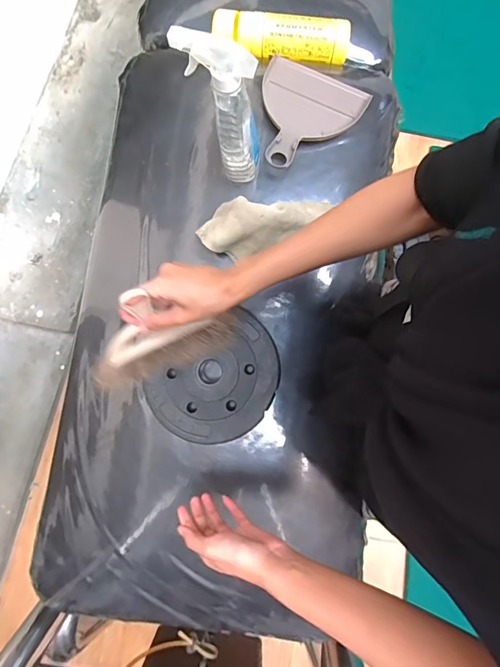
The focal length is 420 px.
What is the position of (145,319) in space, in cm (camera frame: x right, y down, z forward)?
(-10.9, -1.9, 45.5)

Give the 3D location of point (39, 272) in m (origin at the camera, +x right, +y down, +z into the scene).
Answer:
(-0.592, -0.182, 1.214)

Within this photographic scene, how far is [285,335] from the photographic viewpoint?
1.948 feet

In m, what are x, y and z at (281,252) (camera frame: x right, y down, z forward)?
(0.031, -0.082, 0.409)

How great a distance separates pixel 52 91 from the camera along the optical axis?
1.29 metres

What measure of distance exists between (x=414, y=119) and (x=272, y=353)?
4.994ft

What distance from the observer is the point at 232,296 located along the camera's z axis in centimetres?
43.0

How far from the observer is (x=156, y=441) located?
603mm

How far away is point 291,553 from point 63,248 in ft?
3.53

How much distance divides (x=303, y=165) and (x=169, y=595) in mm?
615

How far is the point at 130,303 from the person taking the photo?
43.3 centimetres

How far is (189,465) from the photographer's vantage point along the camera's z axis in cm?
61.2

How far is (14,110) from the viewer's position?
1.82m

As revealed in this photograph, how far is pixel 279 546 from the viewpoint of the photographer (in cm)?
44.9

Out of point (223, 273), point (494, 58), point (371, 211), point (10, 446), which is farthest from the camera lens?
point (494, 58)

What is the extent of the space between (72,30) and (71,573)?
4.990 feet

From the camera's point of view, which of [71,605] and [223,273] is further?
[71,605]

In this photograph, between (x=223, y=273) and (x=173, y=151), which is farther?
(x=173, y=151)

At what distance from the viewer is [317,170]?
60.3 centimetres

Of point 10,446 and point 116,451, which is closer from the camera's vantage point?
point 116,451

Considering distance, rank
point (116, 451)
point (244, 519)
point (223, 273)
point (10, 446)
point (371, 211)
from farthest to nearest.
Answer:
point (10, 446) → point (116, 451) → point (244, 519) → point (223, 273) → point (371, 211)

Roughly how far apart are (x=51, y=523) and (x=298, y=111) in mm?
683

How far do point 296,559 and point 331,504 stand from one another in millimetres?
198
